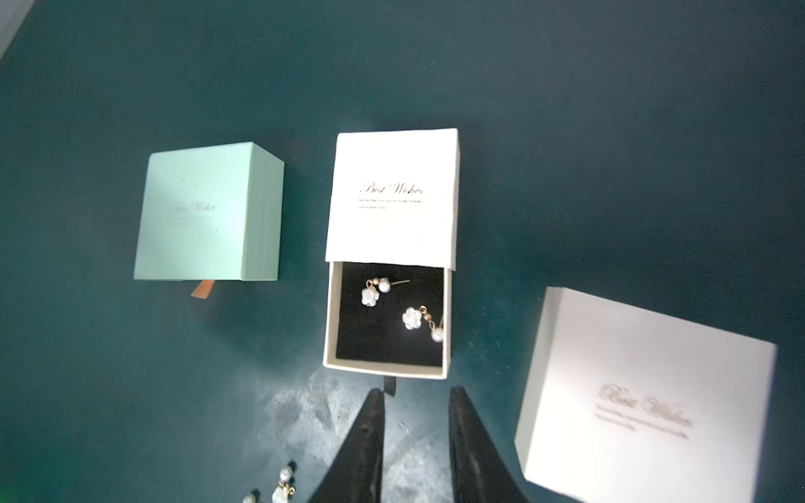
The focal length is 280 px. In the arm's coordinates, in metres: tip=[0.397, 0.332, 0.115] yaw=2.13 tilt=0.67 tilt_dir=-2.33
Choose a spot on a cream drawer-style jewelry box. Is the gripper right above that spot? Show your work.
Cream drawer-style jewelry box: pixel (393, 195)
Spot straight below the gripper: (433, 360)
Offset right in the picture ≈ -0.021 m
Offset up in the picture ≈ 0.096 m
Picture right, in the arm's axes = (cos(yaw), sin(yaw)) = (cos(2.13), sin(2.13)) = (-0.531, 0.848)
Picture up, in the arm's axes = (-sin(yaw), cos(yaw)) = (-0.848, -0.531)
Move = offset right × picture right + offset up × picture up = -0.021 × (-0.531, 0.848) + 0.096 × (-0.848, -0.531) = (-0.070, -0.069) m
Target = tip + move = (0.397, 0.332) + (-0.070, -0.069) = (0.327, 0.263) m
Length of the move = √((-0.070)² + (-0.069)²) = 0.098 m
Lined up (within 0.02 m)? 0.098 ≥ 0.02, so no
